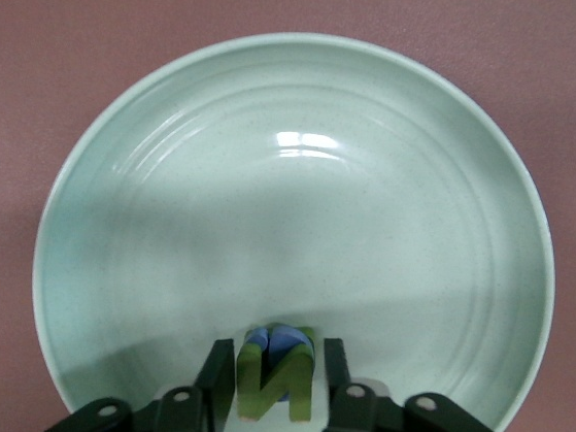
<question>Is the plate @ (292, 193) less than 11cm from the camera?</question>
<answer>no</answer>
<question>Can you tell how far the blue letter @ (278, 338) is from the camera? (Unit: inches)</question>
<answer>I'd say 6.4in.</answer>
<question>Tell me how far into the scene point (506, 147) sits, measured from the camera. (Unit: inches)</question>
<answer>5.3in or so.</answer>
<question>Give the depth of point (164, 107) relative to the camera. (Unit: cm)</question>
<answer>15.0cm from the camera.</answer>
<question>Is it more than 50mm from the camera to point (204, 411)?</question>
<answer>yes</answer>
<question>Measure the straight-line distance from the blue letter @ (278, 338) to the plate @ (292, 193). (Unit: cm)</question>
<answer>Around 5.9cm, point to point.</answer>
